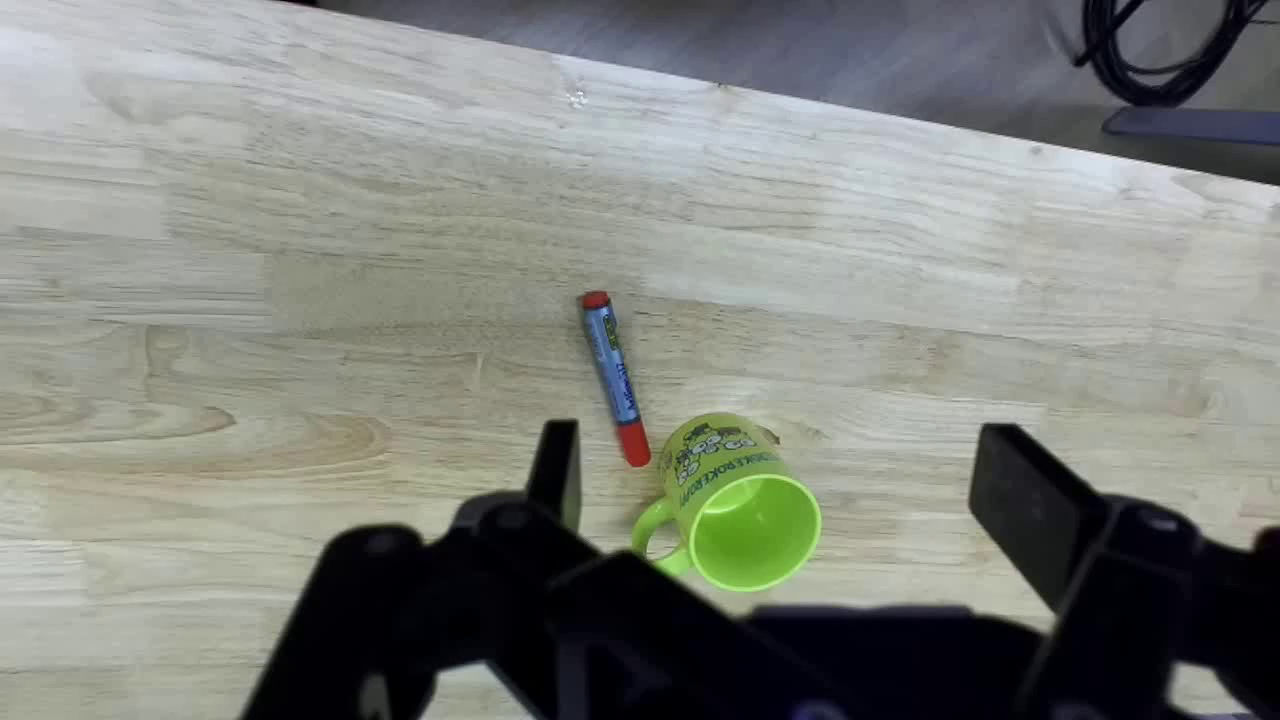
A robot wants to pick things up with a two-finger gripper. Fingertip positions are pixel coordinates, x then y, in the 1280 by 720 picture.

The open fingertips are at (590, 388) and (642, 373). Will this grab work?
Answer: Yes

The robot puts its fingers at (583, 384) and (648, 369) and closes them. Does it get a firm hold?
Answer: Yes

